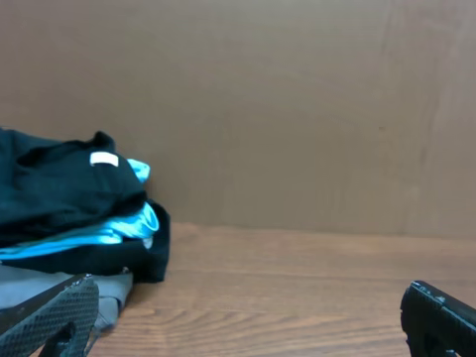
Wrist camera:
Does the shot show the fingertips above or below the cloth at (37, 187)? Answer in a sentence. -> In the shot, the fingertips are below the cloth at (37, 187).
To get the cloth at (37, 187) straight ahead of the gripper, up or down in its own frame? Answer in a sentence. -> For pointing at the cloth at (37, 187), the required vertical shift in the gripper frame is down.
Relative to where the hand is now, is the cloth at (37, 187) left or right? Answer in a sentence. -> The lateral correction needed for the cloth at (37, 187) is to the left.
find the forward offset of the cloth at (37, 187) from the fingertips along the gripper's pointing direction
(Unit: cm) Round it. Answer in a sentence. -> The cloth at (37, 187) lies ahead of the gripper tips, along the gripper axis, by 26 cm.
